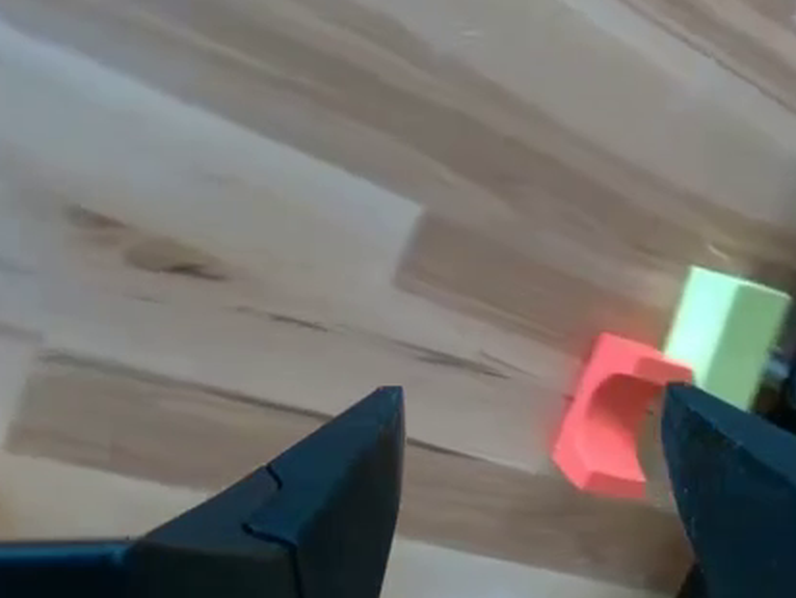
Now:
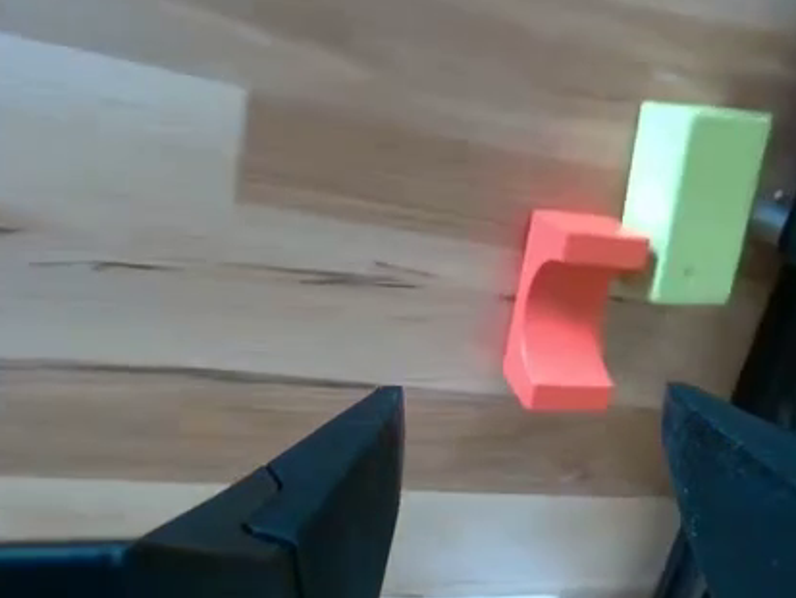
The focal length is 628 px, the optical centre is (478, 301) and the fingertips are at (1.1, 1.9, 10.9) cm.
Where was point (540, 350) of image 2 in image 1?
[593, 444]
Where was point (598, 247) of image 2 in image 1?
[659, 369]
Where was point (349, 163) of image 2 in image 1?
[481, 273]
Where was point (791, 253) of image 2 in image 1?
[790, 398]
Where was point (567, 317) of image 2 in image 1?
[614, 421]
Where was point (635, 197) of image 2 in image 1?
[678, 336]
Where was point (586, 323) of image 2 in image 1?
[627, 428]
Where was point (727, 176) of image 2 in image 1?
[754, 332]
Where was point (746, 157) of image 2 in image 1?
[771, 321]
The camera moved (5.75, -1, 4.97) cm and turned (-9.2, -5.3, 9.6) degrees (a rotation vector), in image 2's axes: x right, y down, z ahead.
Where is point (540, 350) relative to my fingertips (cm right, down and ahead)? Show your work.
In image 1: (593, 444)
Lens distortion: small
Corrected for the turn = (593, 444) rotated by (9.2, 5.3, -9.6) degrees = (665, 317)
Shift in x = 665 - 540 = 125 px
Pixels from centre = 665 - 478 = 187 px
Depth = (focal length * move right - pixels from centre * move ahead) / shift = (628 * 5.75 - 187 * 4.97) / 125 = (3611 - 929.39) / 125 = 2681.61 / 125 = 21.5 cm
Right of the camera = (x - centre x) * depth / focal length = (540 - 478) * 21.5 / 628 = 2.1 cm
Down from the camera = (y - centre y) * depth / focal length = (350 - 301) * 21.5 / 628 = 1.7 cm
Offset = (right, down, depth) - fingertips = (2.1, 1.7, 21.5) - (1.1, 1.9, 10.9) = (1.0, -0.2, 10.6) cm
Between the fingers? no
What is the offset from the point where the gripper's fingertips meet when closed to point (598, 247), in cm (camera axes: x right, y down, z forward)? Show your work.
In image 1: (659, 369)
Lens distortion: small
Corrected for the turn = (659, 369) rotated by (9.2, 5.3, -9.6) degrees = (724, 232)
Shift in x = 724 - 598 = 126 px
Pixels from centre = 724 - 478 = 246 px
Depth = (focal length * move right - pixels from centre * move ahead) / shift = (628 * 5.75 - 246 * 4.97) / 126 = (3611 - 1222.62) / 126 = 2388.38 / 126 = 19.0 cm
Right of the camera = (x - centre x) * depth / focal length = (598 - 478) * 19.0 / 628 = 3.6 cm
Down from the camera = (y - centre y) * depth / focal length = (247 - 301) * 19.0 / 628 = -1.6 cm
Offset = (right, down, depth) - fingertips = (3.6, -1.6, 19.0) - (1.1, 1.9, 10.9) = (2.5, -3.5, 8.1) cm
Between the fingers? no
